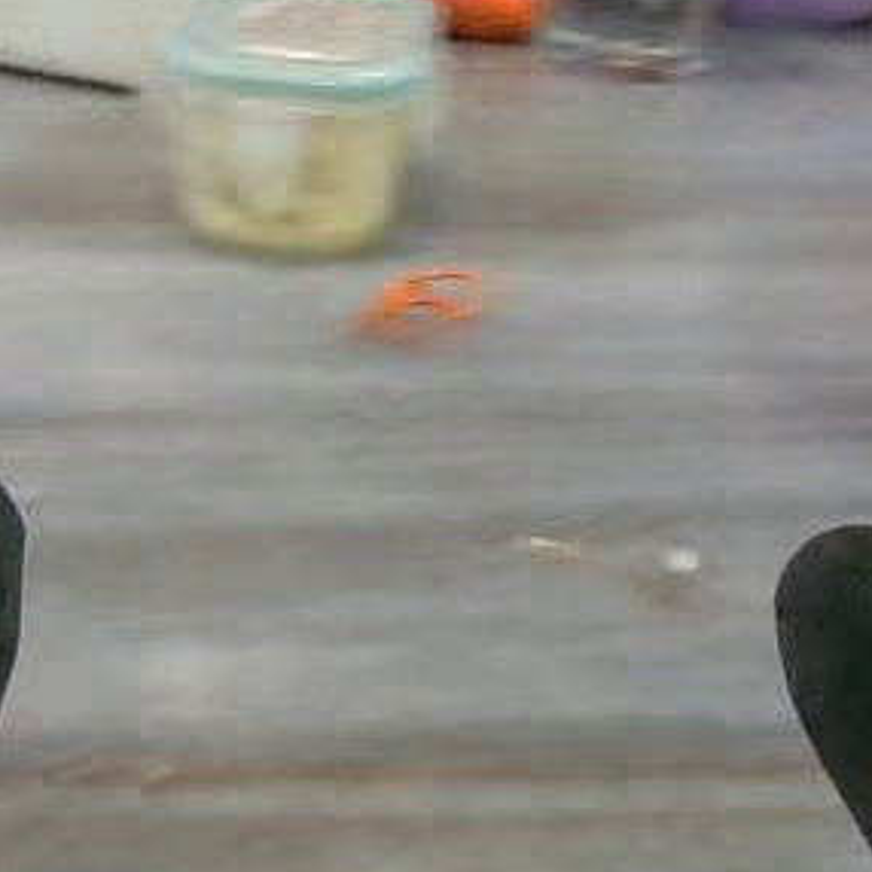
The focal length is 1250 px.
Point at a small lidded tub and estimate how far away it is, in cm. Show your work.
Pixel: (297, 108)
Edges: (157, 115), (434, 115)
Size in pixels = 434 - 157 = 277 px
True size: about 6.5 cm
Depth = focal length * true size / size in pixels = 1250 * 6.5 / 277 = 29.3 cm
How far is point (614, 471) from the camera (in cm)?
22.9
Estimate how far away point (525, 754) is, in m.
0.168
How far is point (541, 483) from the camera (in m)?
0.225
